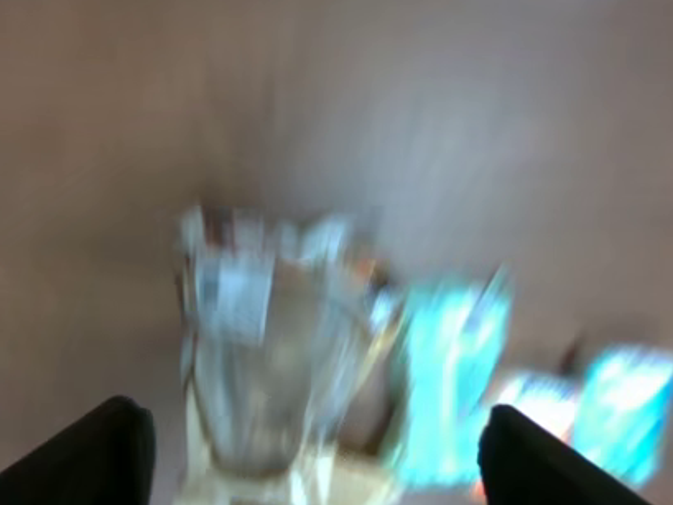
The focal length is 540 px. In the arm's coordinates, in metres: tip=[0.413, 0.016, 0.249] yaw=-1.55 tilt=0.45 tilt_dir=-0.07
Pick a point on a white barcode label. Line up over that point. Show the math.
White barcode label: pixel (232, 277)
Where the gripper would land: (295, 294)
Error right in the image ≈ -0.037 m
Error up in the image ≈ 0.009 m
Image right, in the arm's axes = (cos(yaw), sin(yaw)) = (cos(-1.55), sin(-1.55)) = (0.021, -1.000)
Image up, in the arm's axes = (-sin(yaw), cos(yaw)) = (1.000, 0.021)
Move = error right × image right + error up × image up = -0.037 × (0.021, -1.000) + 0.009 × (1.000, 0.021) = (0.008, 0.037) m
New position = tip + move = (0.413, 0.016) + (0.008, 0.037) = (0.421, 0.053) m
Length of the move = √(0.008² + 0.037²) = 0.038 m
Lined up to begin with (within 0.02 m)? 0.038 ≥ 0.02, so no
